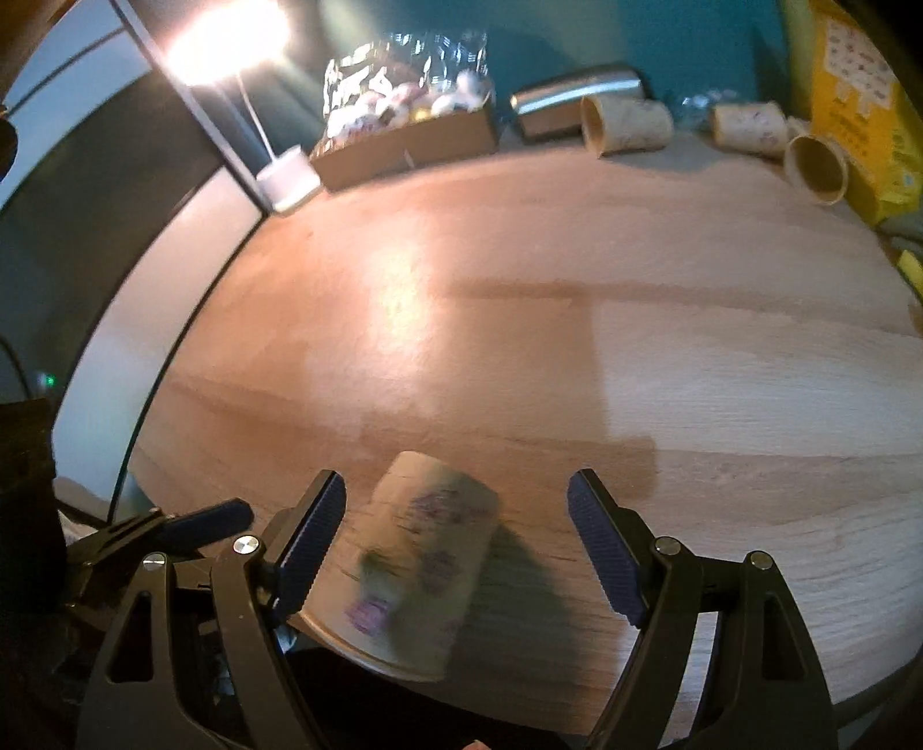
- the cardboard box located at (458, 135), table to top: 0.053 metres.
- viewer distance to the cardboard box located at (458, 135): 0.337 metres.
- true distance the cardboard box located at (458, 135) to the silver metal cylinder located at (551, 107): 0.111 metres.
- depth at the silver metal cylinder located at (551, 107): 0.292 metres.
